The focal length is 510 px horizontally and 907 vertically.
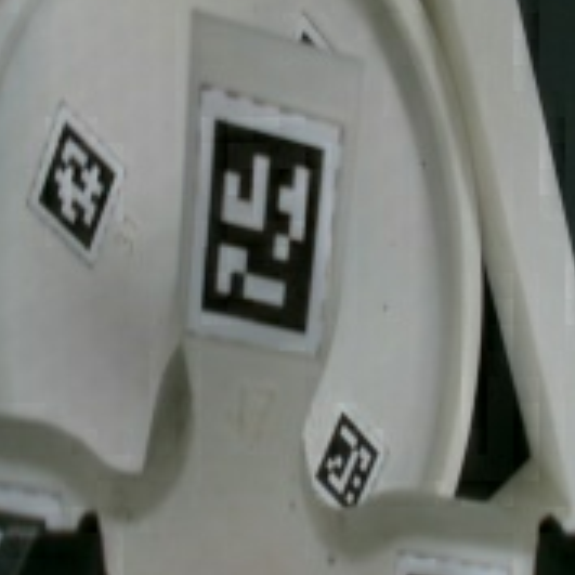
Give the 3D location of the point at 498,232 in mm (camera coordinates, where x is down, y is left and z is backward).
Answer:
(-12, -79, -193)

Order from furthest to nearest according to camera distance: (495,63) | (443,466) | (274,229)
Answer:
(443,466) > (495,63) > (274,229)

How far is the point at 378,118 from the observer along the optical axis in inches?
7.79

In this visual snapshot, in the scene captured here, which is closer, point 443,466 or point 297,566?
point 297,566

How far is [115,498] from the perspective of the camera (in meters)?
0.097

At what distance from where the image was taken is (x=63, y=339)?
0.639 ft

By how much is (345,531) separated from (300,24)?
119 millimetres

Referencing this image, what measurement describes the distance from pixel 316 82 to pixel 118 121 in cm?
12.0

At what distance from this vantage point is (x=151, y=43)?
0.604 ft

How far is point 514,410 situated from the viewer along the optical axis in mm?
229

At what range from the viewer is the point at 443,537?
0.104 meters

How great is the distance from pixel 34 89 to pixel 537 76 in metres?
0.192

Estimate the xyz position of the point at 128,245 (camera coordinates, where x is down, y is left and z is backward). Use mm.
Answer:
(-9, 60, -193)

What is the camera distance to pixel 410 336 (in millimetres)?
213

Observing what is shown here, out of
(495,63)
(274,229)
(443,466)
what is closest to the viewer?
(274,229)

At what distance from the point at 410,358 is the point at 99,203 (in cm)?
12.8

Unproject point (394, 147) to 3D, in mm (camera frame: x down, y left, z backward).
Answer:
(-31, -42, -200)

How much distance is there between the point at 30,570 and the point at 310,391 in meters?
0.048

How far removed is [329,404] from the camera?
21.2cm

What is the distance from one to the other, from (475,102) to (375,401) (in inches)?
3.06

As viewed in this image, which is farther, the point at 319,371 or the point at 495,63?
the point at 495,63

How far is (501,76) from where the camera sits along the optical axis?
6.99 inches

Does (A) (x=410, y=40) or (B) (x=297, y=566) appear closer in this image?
(B) (x=297, y=566)
